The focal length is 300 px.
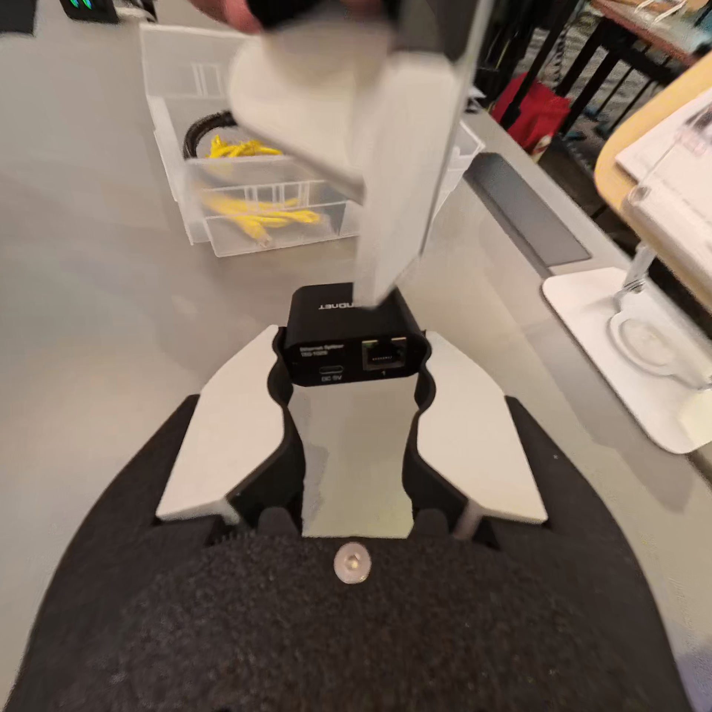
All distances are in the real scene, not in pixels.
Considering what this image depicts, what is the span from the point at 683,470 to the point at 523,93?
3.400ft

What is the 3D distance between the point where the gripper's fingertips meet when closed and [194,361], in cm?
16.8

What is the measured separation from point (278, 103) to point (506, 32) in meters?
1.47

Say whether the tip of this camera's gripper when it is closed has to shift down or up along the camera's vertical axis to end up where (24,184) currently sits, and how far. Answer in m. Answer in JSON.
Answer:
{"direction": "up", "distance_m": 0.158}

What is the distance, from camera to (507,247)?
40.1 cm

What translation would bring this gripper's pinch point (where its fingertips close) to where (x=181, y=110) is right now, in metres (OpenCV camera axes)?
(-0.197, -0.267, 0.195)

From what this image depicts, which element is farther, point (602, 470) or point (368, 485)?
point (602, 470)

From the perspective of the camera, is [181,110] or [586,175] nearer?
[181,110]

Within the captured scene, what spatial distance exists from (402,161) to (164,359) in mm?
244

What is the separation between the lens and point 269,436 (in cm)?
7.6

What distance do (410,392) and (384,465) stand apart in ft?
0.23

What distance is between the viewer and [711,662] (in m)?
0.21

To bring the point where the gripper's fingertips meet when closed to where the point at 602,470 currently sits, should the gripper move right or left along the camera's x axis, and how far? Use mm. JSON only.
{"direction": "right", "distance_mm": 222}

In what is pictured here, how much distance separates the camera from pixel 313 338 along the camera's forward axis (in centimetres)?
10.6

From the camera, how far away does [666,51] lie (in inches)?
57.57

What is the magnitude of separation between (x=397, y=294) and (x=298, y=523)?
170 mm

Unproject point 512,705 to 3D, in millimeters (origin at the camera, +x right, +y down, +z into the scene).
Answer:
(19, 43, 37)

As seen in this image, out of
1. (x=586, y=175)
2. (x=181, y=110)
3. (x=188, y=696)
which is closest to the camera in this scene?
(x=188, y=696)

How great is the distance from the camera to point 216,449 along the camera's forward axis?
0.07m

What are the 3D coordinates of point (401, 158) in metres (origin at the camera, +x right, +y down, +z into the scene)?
(0.010, -0.044, 0.067)

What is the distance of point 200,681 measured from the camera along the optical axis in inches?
1.49

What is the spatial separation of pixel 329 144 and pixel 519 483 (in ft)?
0.30

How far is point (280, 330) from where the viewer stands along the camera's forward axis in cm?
12.0

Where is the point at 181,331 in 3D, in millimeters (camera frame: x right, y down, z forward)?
(-149, -21, 256)

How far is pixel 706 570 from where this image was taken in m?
0.24

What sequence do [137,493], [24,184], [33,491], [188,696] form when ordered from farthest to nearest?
[24,184], [33,491], [137,493], [188,696]
